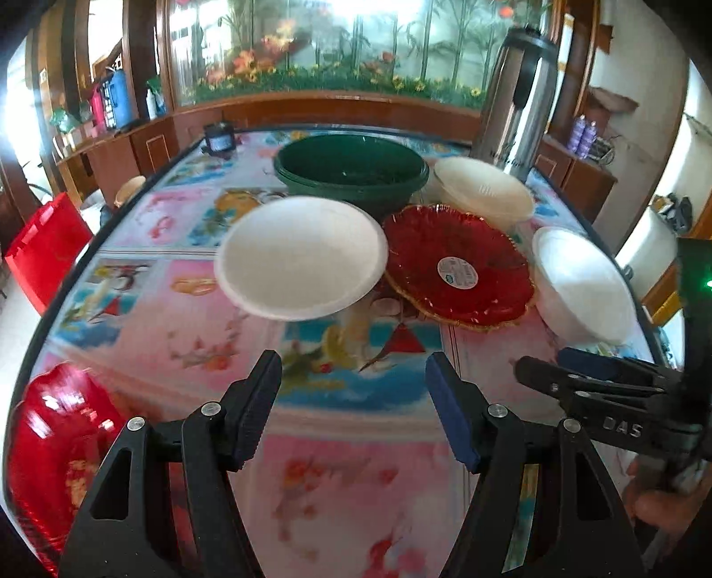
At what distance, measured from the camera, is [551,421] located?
162 mm

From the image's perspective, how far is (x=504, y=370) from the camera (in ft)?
0.63

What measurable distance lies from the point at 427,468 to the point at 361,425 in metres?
0.05

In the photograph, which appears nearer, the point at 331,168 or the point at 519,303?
the point at 519,303

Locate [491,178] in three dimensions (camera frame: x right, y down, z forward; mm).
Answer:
(209, -170, 352)

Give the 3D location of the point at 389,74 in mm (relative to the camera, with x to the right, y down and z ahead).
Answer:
(162, -950, 923)

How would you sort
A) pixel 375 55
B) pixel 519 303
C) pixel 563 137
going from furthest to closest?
pixel 563 137 → pixel 375 55 → pixel 519 303

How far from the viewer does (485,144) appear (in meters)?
0.39

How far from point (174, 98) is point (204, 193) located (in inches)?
45.97

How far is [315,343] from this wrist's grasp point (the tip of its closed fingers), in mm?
77

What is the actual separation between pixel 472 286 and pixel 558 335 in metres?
0.11

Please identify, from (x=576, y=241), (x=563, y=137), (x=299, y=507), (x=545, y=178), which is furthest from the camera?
(x=563, y=137)

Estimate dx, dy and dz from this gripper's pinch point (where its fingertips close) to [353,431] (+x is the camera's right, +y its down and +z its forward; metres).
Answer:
(0.001, 0.056, 0.032)

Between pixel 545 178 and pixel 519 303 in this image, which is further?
pixel 545 178

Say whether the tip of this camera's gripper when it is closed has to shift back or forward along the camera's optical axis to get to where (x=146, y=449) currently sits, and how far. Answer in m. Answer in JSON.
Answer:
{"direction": "back", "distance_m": 0.080}

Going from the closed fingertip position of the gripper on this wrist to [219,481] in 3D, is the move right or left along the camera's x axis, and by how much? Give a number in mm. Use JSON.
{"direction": "left", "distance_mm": 30}

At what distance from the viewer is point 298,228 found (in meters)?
0.23

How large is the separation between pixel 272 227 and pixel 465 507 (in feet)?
0.86

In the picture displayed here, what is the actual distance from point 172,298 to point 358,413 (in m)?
0.19

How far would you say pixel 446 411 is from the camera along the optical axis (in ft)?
0.27

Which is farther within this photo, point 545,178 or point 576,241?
point 545,178

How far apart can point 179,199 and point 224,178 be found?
0.08 meters

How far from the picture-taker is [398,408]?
17.3 cm

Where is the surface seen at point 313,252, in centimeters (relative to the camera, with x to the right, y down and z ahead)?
(-3.3, -3.3, 22.5)

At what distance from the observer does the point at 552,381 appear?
114 mm

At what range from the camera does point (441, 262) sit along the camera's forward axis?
0.851 feet

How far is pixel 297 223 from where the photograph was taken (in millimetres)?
231
